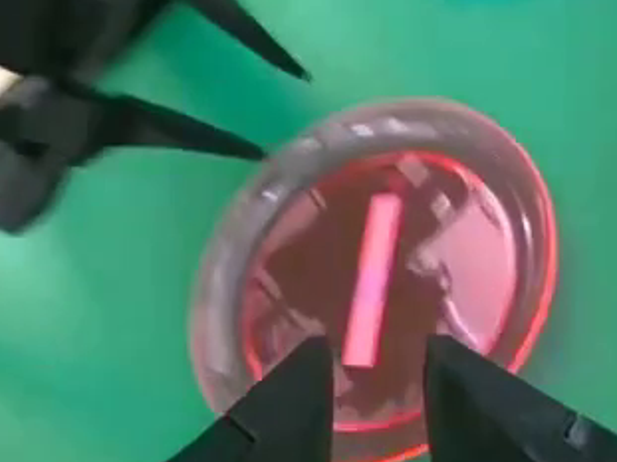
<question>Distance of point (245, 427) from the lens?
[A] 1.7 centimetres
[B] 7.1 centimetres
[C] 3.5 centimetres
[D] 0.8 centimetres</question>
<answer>[B] 7.1 centimetres</answer>
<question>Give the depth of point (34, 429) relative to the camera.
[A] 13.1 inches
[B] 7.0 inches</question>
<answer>[A] 13.1 inches</answer>
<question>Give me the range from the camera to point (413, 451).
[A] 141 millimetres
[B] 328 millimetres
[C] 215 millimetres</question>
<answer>[C] 215 millimetres</answer>
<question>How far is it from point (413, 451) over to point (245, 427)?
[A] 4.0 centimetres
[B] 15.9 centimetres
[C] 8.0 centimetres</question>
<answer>[B] 15.9 centimetres</answer>
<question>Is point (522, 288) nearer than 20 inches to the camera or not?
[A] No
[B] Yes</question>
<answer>[B] Yes</answer>
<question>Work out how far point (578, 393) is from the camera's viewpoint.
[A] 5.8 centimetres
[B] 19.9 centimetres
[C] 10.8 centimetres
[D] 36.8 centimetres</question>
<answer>[B] 19.9 centimetres</answer>
